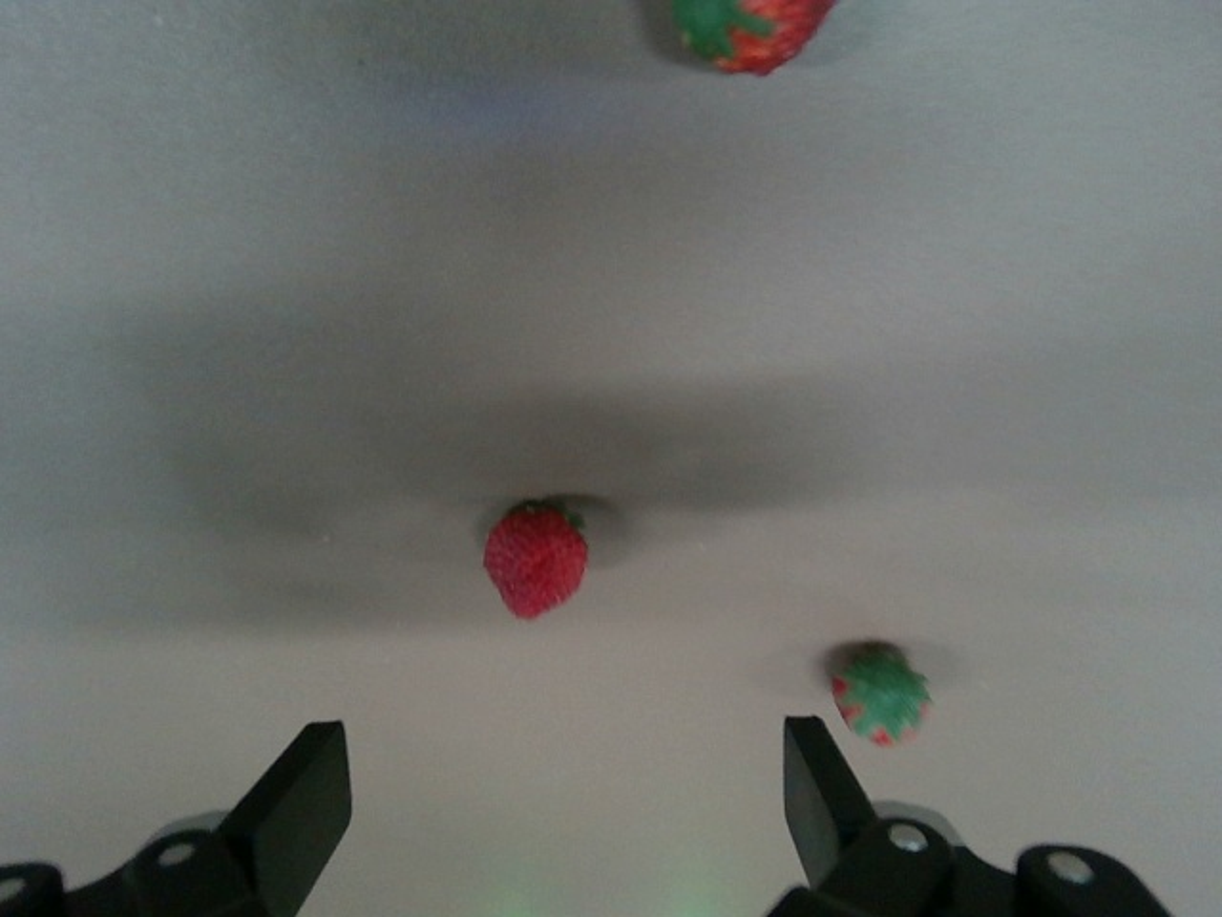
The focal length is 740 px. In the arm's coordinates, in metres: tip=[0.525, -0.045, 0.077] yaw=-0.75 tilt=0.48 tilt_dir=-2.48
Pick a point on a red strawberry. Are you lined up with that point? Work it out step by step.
Red strawberry: pixel (537, 545)
Where the gripper would land: (600, 496)
Error right in the picture ≈ -0.017 m
Error up in the picture ≈ -0.005 m
Picture right, in the arm's axes = (cos(yaw), sin(yaw)) = (cos(-0.75), sin(-0.75)) = (0.732, -0.682)
Picture up, in the arm's axes = (-sin(yaw), cos(yaw)) = (0.682, 0.732)
Move = error right * picture right + error up * picture up = -0.017 * (0.732, -0.682) + (-0.005) * (0.682, 0.732) = (-0.016, 0.008) m
New position = tip + move = (0.525, -0.045) + (-0.016, 0.008) = (0.509, -0.037) m
Length of the move = sqrt((-0.016)^2 + 0.008^2) = 0.018 m
Lined up (within 0.02 m)? 0.018 < 0.02, so yes
